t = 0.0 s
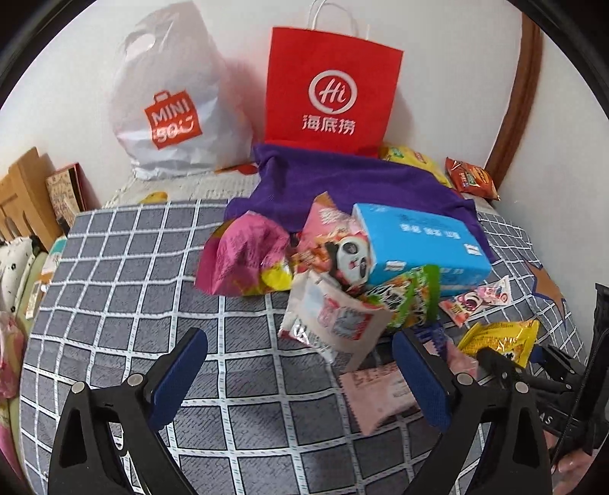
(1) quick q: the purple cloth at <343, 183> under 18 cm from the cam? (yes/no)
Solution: no
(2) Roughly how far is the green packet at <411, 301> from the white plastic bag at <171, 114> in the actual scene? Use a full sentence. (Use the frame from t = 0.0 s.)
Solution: The real-world distance between the green packet at <411, 301> and the white plastic bag at <171, 114> is approximately 41.4 cm.
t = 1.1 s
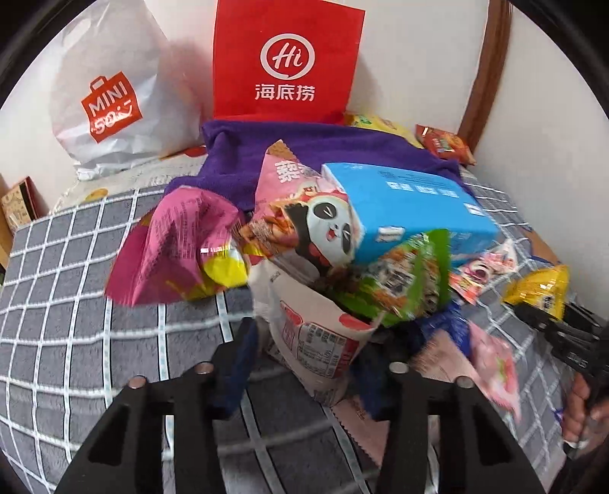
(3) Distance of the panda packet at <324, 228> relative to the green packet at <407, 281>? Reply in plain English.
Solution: Straight-line distance, the green packet at <407, 281> to the panda packet at <324, 228>: 5.3 cm.
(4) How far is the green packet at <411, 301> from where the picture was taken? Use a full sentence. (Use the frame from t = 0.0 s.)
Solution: The green packet at <411, 301> lies at roughly 16.4 cm from the camera.
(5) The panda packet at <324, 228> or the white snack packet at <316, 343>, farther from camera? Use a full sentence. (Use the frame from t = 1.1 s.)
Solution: For the panda packet at <324, 228> versus the white snack packet at <316, 343>, the deeper object is the panda packet.
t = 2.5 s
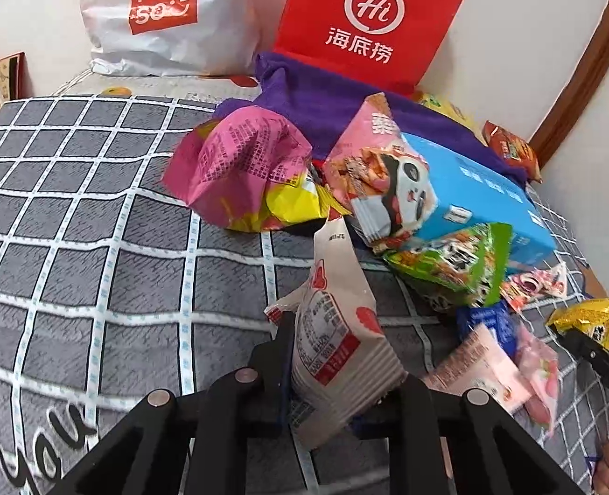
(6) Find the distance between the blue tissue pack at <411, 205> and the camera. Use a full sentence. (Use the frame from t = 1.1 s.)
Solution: The range from the camera to the blue tissue pack at <411, 205> is 14.6 cm.
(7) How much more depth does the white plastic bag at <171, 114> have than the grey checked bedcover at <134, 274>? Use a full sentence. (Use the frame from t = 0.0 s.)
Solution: From the camera, the white plastic bag at <171, 114> is more distant than the grey checked bedcover at <134, 274> by 7.5 cm.
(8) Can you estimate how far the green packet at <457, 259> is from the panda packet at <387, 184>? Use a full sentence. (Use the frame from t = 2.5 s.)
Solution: The straight-line distance between the panda packet at <387, 184> and the green packet at <457, 259> is 5.9 cm.
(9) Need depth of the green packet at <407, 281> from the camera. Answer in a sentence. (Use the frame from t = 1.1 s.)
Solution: The distance from the camera to the green packet at <407, 281> comes out to 11.5 cm.
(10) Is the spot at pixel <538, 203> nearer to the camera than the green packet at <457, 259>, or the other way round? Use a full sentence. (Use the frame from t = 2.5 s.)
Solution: Depth-wise, of the green packet at <457, 259> and the spot at pixel <538, 203>, the nearer is the green packet at <457, 259>.
